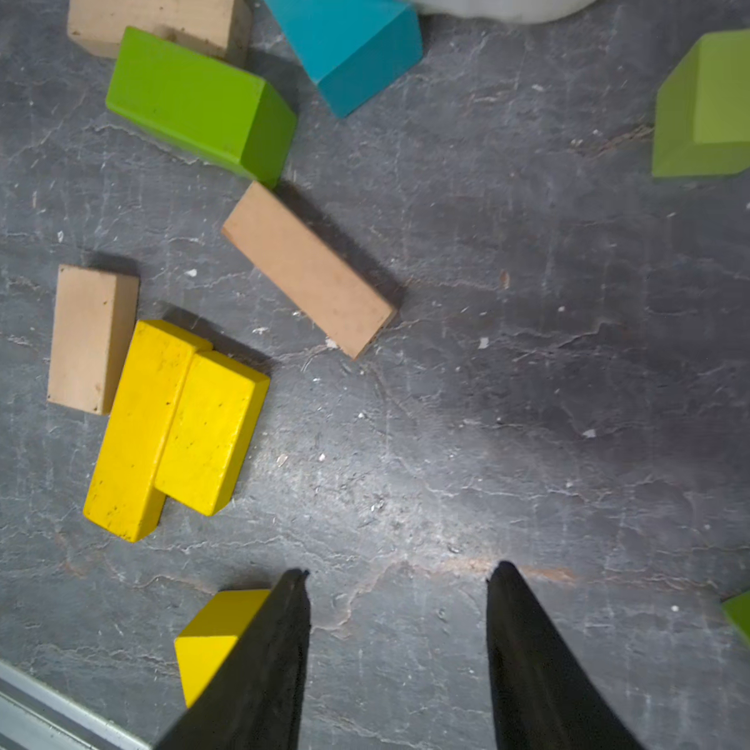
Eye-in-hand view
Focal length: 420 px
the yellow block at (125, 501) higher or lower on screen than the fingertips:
higher
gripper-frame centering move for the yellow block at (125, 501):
left by 121 millimeters / down by 48 millimeters
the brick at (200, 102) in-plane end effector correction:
left by 72 millimeters / up by 99 millimeters
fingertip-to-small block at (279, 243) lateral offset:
left by 46 millimeters
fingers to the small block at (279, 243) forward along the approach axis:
107 millimeters
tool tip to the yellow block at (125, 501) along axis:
79 millimeters
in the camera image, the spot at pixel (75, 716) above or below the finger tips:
below
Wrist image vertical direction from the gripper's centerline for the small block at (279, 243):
up
